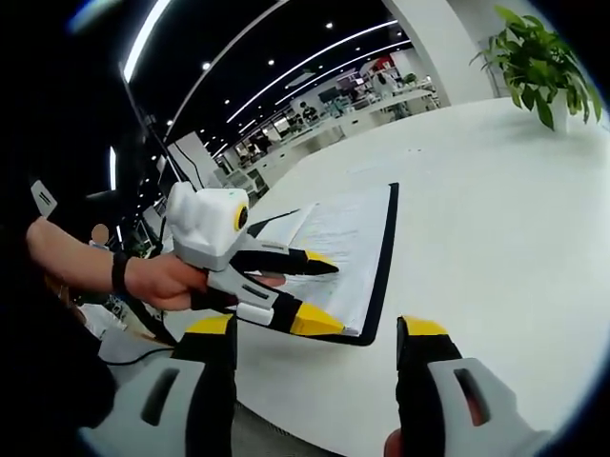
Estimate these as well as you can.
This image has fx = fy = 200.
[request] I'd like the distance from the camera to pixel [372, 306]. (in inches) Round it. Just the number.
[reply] 8
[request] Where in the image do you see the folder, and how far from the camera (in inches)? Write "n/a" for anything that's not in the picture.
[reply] [386, 248], 10 in
